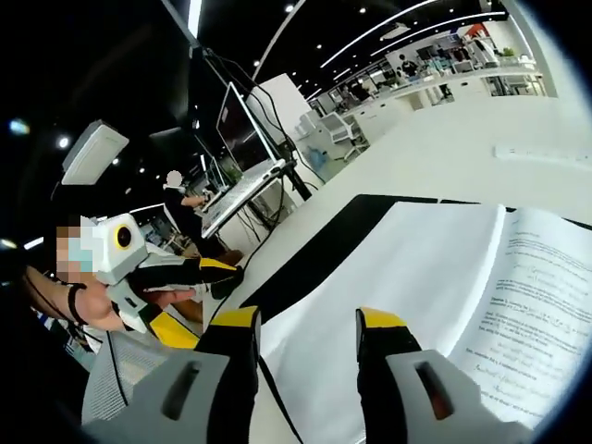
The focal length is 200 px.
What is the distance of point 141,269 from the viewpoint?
16.7 centimetres

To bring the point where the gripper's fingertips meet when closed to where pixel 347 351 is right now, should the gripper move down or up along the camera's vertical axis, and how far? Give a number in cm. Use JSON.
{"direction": "down", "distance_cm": 5.2}

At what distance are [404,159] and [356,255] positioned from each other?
0.967 ft

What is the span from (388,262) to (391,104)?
2.462 m

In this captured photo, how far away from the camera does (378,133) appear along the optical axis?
92.46 inches

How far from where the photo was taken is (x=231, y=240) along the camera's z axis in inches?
70.03

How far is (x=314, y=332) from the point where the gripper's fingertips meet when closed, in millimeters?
84

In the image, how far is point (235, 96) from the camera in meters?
0.373

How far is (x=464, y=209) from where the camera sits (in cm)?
18.2

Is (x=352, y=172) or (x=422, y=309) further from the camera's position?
(x=352, y=172)

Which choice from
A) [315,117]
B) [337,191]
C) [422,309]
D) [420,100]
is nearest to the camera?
[422,309]

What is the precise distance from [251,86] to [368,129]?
307.6 cm

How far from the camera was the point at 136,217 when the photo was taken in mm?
3702

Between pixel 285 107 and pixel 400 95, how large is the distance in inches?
111.12

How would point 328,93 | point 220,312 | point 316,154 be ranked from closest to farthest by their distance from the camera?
1. point 220,312
2. point 316,154
3. point 328,93

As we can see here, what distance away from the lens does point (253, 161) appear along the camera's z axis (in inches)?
21.36

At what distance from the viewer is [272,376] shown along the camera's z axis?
6.52 inches

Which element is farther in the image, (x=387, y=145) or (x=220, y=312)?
(x=387, y=145)

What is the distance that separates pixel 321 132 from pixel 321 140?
0.585ft

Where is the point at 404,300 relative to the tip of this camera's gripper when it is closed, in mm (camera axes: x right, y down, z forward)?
(90, 7, 32)

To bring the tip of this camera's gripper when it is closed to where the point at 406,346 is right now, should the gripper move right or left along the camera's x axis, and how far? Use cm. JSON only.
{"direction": "right", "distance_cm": 4.0}

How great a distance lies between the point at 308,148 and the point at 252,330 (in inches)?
166.57

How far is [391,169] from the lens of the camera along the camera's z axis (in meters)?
0.395

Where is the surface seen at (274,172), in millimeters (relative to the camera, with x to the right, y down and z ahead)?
(-71, -126, 438)

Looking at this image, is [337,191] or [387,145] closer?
[337,191]

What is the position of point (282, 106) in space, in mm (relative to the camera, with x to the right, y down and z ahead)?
(-503, -2729, 3825)

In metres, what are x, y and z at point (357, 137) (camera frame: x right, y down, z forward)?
(0.878, -1.489, 2.929)
